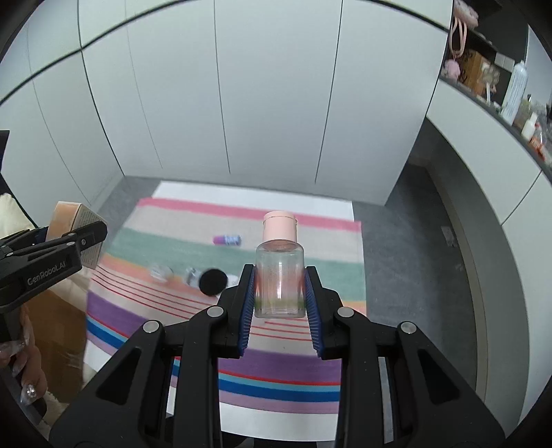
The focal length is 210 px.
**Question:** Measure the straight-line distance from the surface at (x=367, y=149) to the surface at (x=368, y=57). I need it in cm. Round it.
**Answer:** 44 centimetres.

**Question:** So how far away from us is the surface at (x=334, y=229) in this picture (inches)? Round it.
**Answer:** 19 inches.

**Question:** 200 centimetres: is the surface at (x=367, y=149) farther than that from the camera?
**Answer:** No.

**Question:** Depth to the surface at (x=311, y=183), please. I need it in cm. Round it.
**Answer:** 112 centimetres.

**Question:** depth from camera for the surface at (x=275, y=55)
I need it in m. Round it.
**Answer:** 0.64 metres.

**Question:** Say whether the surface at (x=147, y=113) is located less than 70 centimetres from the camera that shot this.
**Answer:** No.

